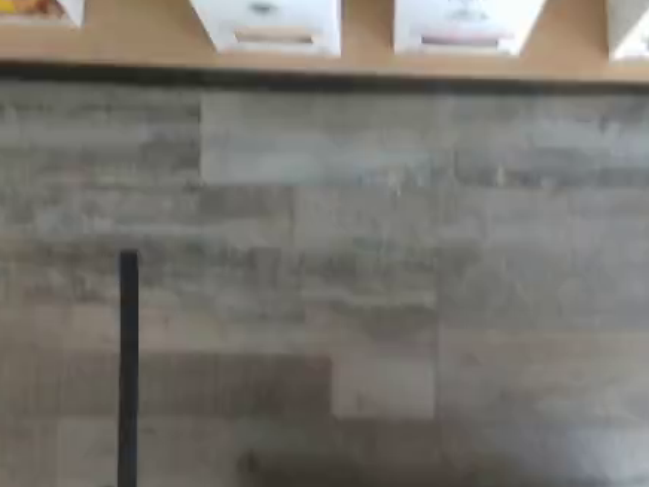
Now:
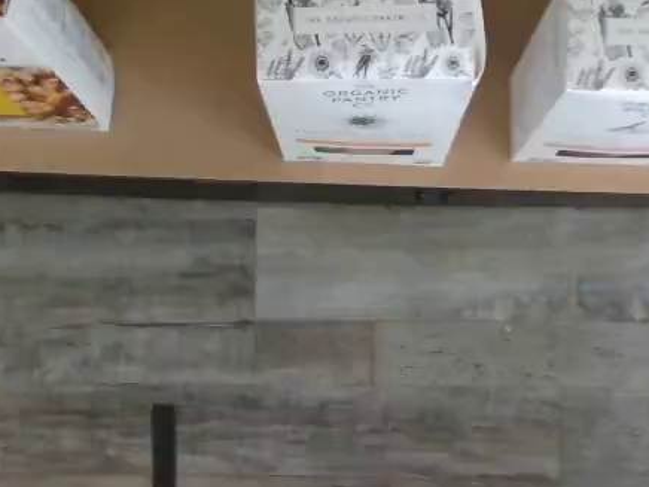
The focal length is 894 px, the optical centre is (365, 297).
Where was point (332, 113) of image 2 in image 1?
[237, 2]
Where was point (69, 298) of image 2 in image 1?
[54, 166]
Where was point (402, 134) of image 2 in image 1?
[292, 20]
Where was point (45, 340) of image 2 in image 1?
[35, 198]
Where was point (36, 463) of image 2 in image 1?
[29, 293]
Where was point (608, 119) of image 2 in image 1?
[441, 7]
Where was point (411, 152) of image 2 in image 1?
[310, 40]
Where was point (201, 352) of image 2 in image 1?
[157, 209]
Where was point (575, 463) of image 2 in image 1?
[449, 297]
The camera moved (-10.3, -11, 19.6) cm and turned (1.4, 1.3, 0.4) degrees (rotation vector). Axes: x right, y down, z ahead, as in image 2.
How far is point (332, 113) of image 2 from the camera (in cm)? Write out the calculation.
In image 1: (237, 2)
Lens distortion: small
Corrected for the turn = (237, 2) rotated by (-1.4, -1.3, -0.4) degrees = (215, 26)
Parallax in x = 215 - 332 = -117 px
Pixels from centre = 215 - 365 = -150 px
Depth = (focal length × move right - pixels from centre × move ahead) / parallax = (894 × (-10.3) - (-150) × 19.6) / (-117) = (-9208.2 - (-2940)) / (-117) = -6268.2 / (-117) = 53.6 cm
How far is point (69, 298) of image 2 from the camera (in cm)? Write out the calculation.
In image 1: (54, 166)
Lens distortion: small
Corrected for the turn = (54, 166) rotated by (-1.4, -1.3, -0.4) degrees = (31, 190)
Parallax in y = 190 - 298 = -108 px
Pixels from centre = 190 - 297 = -107 px
Depth = (focal length × move down - pixels from centre × move ahead) / parallax = (894 × (-11) - (-107) × 19.6) / (-108) = (-9834 - (-2097.2)) / (-108) = -7736.8 / (-108) = 71.6 cm
